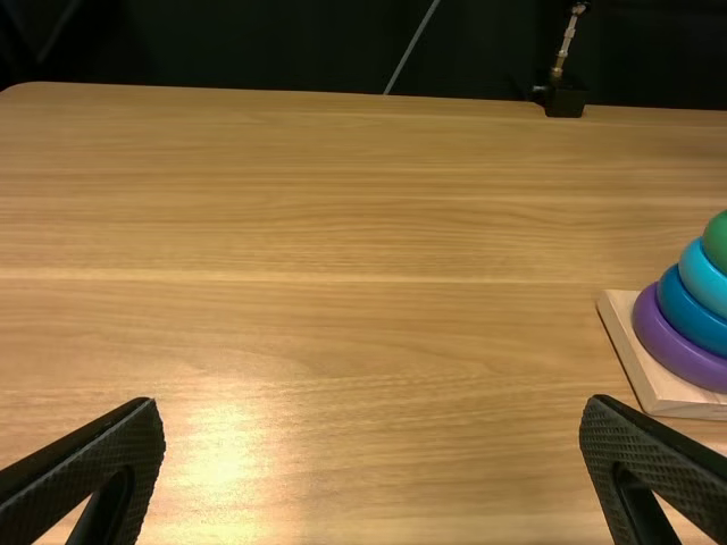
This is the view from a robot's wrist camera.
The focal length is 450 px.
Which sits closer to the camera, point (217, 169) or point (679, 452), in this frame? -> point (679, 452)
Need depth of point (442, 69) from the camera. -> 61.2 centimetres
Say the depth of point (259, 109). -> 52.3 centimetres
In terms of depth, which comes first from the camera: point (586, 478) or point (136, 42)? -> point (586, 478)
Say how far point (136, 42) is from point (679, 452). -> 69.3 centimetres
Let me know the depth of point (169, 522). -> 19.1 centimetres
